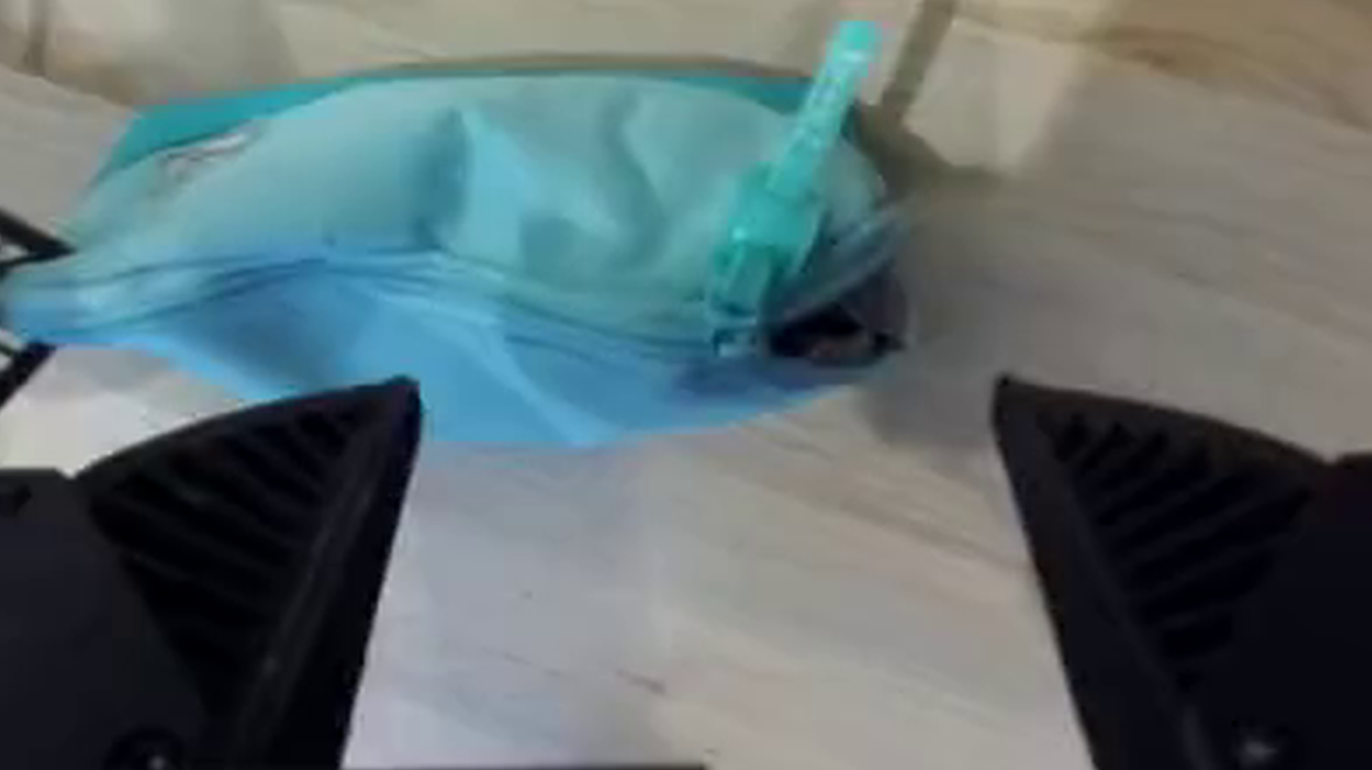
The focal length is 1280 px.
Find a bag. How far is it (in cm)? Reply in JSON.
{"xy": [575, 243], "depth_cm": 27.1}
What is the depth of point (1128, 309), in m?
0.318
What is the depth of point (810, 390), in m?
0.276
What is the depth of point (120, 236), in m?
0.301
